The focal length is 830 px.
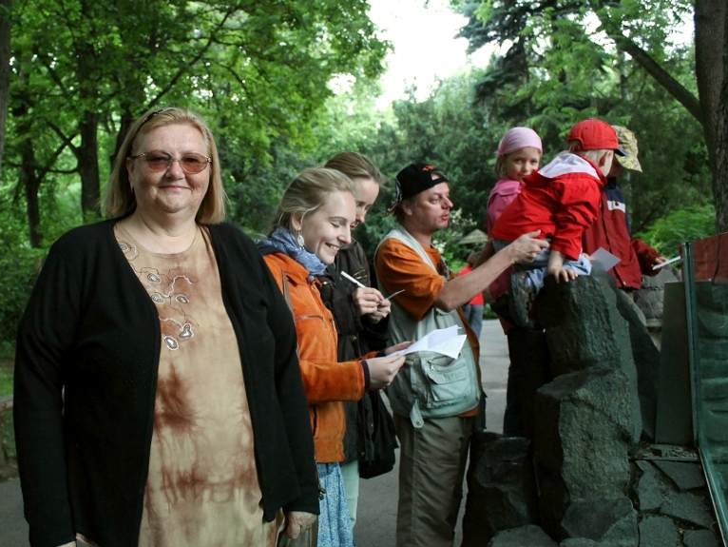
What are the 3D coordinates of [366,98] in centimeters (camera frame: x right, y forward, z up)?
(12, 4093, 867)

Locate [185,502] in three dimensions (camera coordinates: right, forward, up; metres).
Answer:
(-0.47, 2.20, -0.61)

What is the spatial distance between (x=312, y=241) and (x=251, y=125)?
1224cm

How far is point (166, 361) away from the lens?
2.19 metres

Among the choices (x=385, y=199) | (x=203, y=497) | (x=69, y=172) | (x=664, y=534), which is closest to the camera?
(x=203, y=497)

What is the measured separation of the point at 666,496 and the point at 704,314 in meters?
0.79

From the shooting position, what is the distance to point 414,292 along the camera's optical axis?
12.6ft

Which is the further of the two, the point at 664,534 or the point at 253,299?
the point at 664,534

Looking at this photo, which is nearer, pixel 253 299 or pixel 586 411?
pixel 253 299

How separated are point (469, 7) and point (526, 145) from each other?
62.5ft

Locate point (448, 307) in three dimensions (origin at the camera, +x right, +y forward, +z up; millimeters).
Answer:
(382, 3754, -155)

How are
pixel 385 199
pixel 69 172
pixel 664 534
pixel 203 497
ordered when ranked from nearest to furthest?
pixel 203 497, pixel 664 534, pixel 69 172, pixel 385 199

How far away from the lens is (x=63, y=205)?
23.3 meters

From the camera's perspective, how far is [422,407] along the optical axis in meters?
3.81

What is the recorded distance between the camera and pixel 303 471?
2524 mm

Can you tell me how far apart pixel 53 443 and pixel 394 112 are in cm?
2927

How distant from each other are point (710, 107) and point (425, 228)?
5049 mm

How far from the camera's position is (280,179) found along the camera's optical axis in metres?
22.3

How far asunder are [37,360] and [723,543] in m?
2.60

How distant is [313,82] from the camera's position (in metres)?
13.4

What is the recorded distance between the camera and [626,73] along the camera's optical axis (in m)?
21.5

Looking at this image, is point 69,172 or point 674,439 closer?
point 674,439

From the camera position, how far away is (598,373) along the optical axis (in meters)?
3.58
